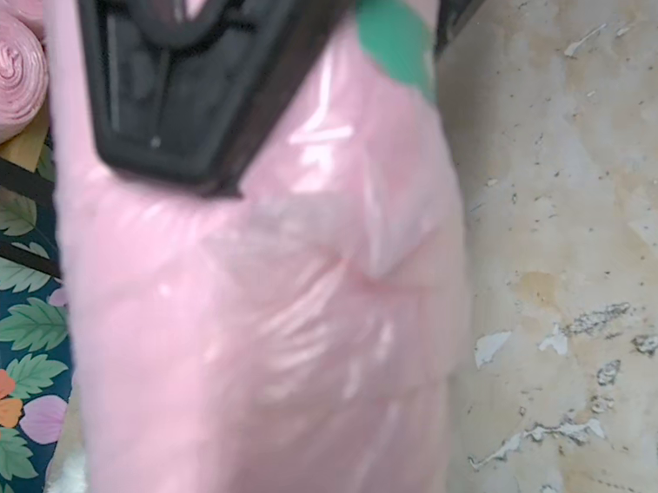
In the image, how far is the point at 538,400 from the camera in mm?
257

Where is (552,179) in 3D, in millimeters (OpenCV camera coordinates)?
(104, -30, 287)

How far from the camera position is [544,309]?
0.27 meters

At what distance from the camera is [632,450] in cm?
23.0

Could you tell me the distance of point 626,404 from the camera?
9.28 inches

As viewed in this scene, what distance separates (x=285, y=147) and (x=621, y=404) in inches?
8.86

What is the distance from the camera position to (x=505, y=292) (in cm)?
28.3

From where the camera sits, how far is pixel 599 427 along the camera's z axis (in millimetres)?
239

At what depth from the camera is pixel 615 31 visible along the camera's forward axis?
292 mm

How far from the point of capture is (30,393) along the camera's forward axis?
540mm

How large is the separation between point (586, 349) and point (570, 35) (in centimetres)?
15.2

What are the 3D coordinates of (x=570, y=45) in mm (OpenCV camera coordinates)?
(120, -95, 305)

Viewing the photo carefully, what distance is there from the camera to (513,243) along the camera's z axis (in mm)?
289

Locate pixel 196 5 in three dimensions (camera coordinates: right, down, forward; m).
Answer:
(-0.014, -0.024, 0.060)

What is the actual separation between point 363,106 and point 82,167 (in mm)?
30

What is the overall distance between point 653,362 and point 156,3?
235mm
